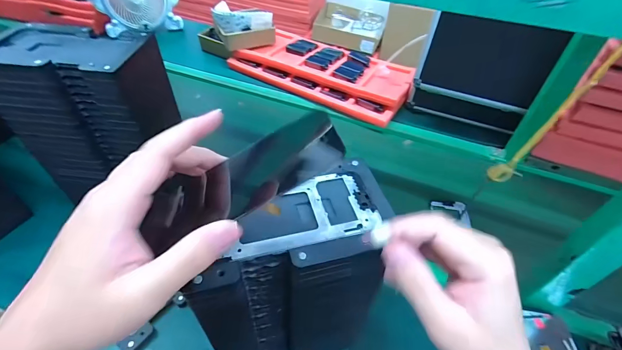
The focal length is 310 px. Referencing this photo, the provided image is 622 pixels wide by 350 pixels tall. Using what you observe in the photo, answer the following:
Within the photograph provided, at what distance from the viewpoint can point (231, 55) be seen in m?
1.025

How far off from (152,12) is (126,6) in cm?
8.5

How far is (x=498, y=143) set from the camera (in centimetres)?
80.6

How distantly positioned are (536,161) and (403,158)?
0.313 meters

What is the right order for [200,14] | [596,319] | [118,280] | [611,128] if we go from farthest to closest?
1. [200,14]
2. [611,128]
3. [596,319]
4. [118,280]

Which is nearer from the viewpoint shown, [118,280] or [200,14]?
[118,280]

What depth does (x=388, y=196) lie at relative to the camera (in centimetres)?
68.3

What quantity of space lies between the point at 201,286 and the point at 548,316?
498 mm

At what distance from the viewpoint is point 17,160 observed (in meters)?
0.696

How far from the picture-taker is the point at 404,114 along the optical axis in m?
0.903

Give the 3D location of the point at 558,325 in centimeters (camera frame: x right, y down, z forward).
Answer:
(35.1, 21.3, 44.3)

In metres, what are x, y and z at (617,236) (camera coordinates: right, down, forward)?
(0.341, 0.069, 0.348)

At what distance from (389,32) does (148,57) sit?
1.568 meters

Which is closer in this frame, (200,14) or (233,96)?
(233,96)

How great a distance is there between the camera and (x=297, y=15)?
1.868m

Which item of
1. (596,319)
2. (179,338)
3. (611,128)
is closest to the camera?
(179,338)

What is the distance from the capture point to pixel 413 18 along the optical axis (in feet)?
5.280

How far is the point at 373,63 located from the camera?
0.989 metres

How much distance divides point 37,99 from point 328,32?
1.643m

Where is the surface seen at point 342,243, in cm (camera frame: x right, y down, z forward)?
(2.7, 6.0, 27.2)

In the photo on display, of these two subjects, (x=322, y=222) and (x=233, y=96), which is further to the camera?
(x=233, y=96)

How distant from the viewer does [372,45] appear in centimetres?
173.7

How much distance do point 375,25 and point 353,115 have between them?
1.367 m
